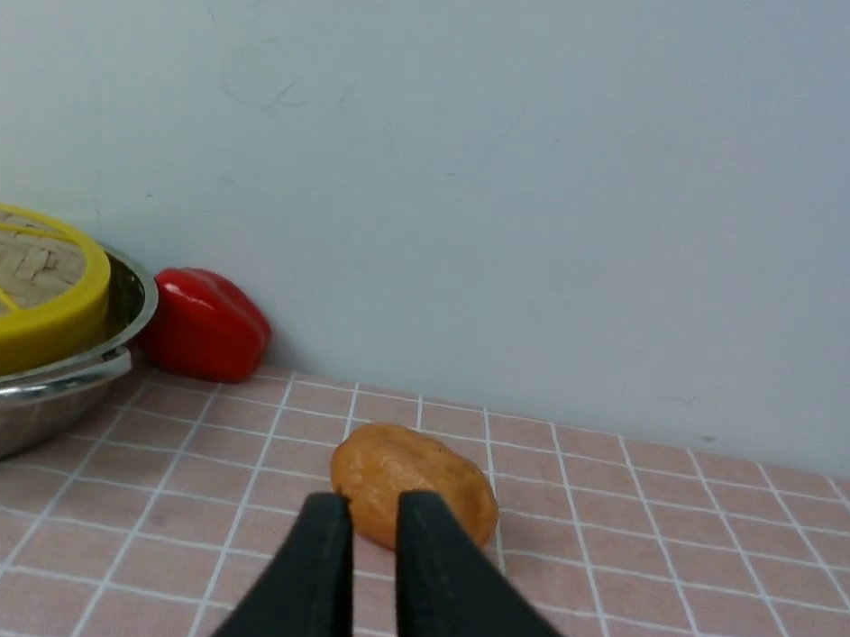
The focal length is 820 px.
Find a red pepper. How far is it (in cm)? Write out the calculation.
Position in the image: (203, 324)
Edge pixels: (193, 377), (222, 277)
Size in the image = √((222 - 193)² + (377 - 277)²) = 104 px
Physical size ≈ 7.4 cm
Depth = focal length · physical size / size in the image = 820 · 7.4 / 104 = 58.3 cm
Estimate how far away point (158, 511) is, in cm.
43.8
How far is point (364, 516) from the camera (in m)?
0.42
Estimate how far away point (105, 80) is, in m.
0.55
